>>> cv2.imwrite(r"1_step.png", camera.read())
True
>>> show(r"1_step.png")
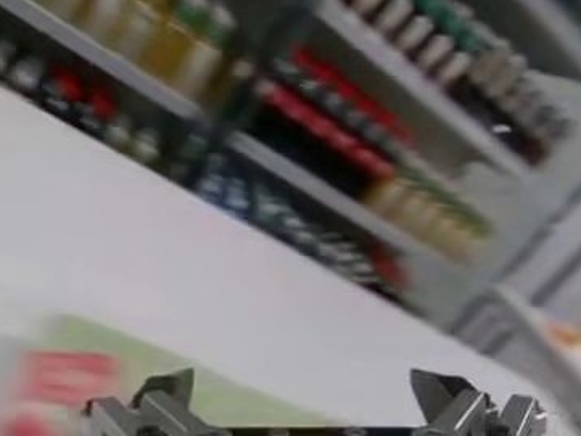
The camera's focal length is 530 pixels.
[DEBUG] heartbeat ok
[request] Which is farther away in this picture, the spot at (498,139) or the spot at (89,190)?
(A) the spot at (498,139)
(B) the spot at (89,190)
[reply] (A) the spot at (498,139)
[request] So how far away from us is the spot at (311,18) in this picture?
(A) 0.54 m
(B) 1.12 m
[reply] (B) 1.12 m
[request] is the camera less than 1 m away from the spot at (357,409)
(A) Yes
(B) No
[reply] (A) Yes
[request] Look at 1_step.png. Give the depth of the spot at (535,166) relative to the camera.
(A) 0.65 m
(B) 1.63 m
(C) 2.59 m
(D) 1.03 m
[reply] (B) 1.63 m
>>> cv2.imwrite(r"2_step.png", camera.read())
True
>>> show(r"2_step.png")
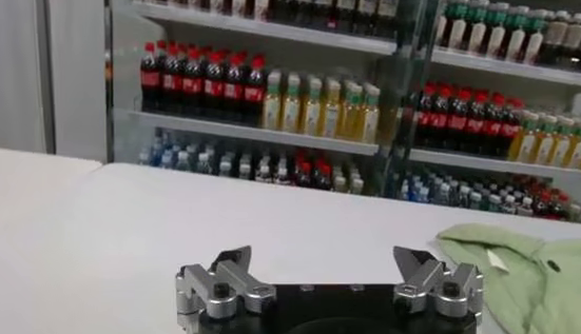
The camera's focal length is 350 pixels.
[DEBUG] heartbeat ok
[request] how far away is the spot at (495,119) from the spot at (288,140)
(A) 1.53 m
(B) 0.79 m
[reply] (B) 0.79 m
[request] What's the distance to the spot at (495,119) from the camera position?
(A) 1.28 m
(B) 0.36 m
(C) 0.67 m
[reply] (A) 1.28 m
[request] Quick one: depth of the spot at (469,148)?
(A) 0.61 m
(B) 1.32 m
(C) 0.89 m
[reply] (B) 1.32 m
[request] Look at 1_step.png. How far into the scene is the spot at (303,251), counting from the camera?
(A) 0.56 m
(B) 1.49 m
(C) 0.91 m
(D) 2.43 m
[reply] (B) 1.49 m
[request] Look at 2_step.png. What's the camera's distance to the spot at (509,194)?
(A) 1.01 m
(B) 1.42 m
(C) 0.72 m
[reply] (B) 1.42 m
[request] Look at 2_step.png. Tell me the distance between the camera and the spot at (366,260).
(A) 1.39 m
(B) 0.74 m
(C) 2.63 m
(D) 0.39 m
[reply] (D) 0.39 m
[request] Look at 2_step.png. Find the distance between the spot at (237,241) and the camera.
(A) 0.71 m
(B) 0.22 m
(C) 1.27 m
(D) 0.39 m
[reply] (D) 0.39 m
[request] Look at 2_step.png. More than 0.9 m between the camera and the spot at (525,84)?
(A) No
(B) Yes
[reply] (B) Yes
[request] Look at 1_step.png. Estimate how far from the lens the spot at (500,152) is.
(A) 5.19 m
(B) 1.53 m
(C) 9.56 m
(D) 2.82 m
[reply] (B) 1.53 m
